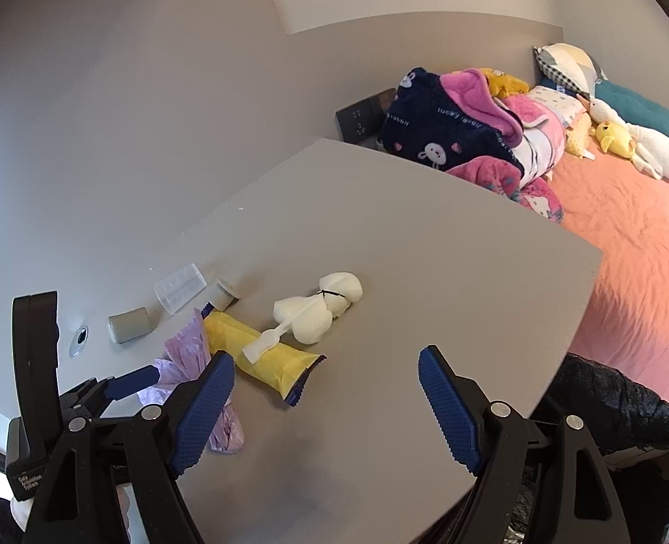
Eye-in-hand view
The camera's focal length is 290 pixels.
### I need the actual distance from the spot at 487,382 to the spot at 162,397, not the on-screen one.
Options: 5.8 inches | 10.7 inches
10.7 inches

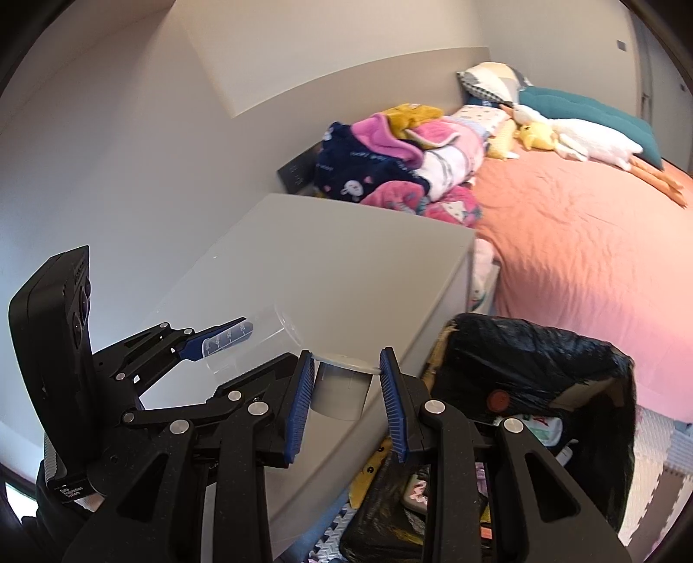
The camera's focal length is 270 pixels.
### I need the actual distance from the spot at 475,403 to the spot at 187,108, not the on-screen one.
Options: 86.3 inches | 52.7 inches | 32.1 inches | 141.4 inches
32.1 inches

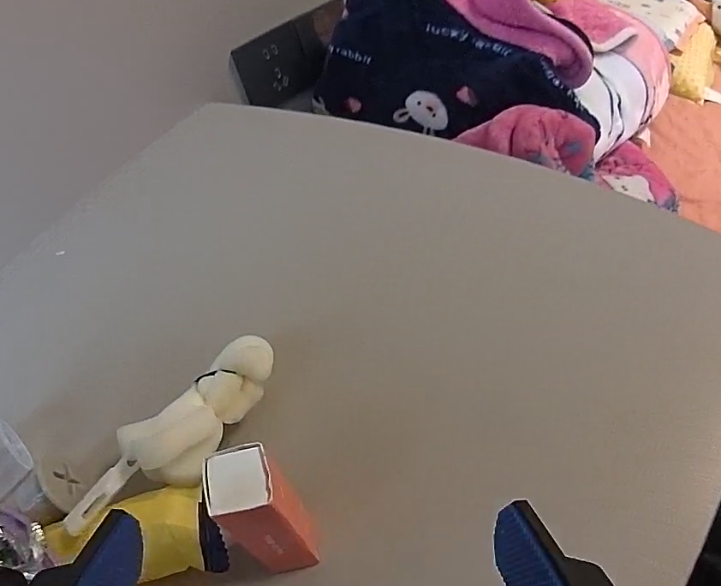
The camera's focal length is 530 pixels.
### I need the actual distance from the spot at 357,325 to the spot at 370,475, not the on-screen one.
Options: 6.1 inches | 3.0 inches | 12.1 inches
3.0 inches

